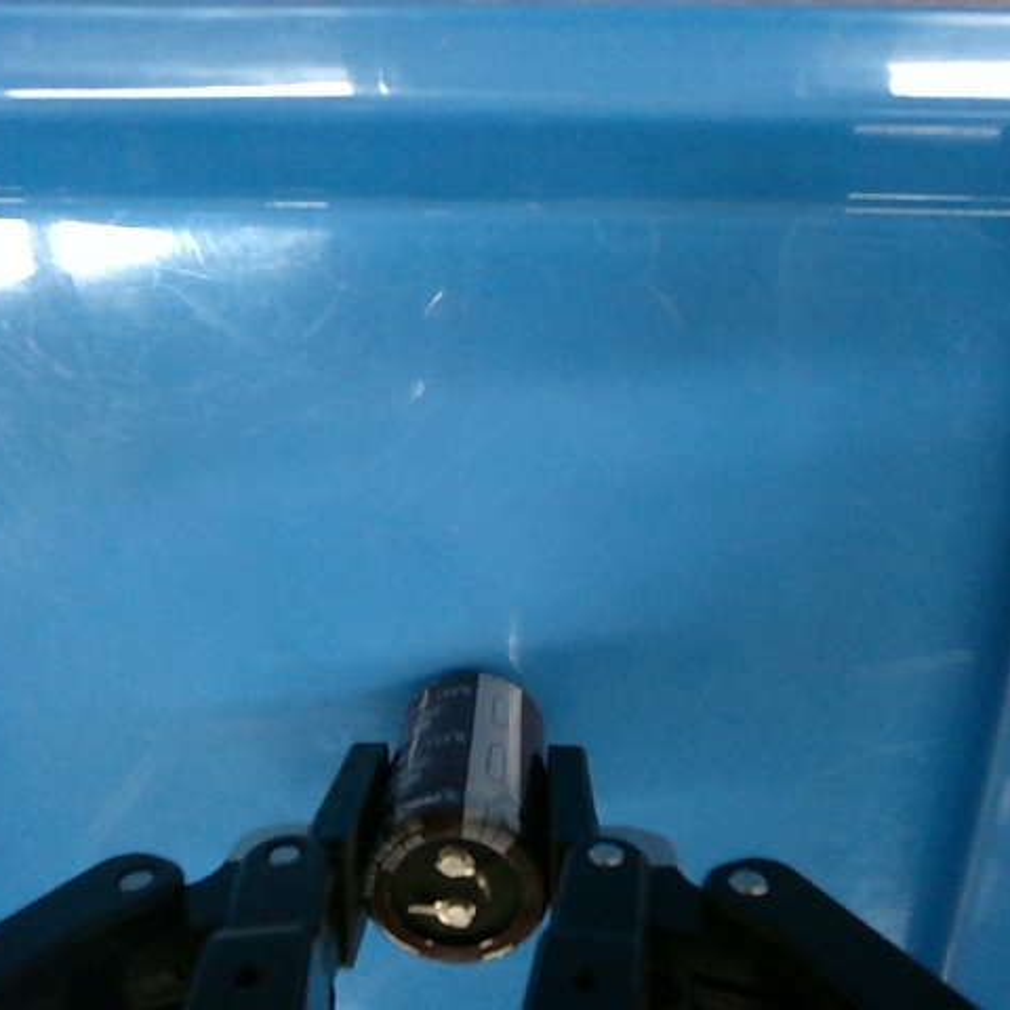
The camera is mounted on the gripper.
**Question:** The capacitor located at (455, 832) length?
1: 0.8 in
2: 2.1 in
3: 3.2 in
4: 1.3 in
**Answer:** 2

**Question:** the capacitor located at (455, 832), width
1: 1.0 in
2: 2.0 in
**Answer:** 1

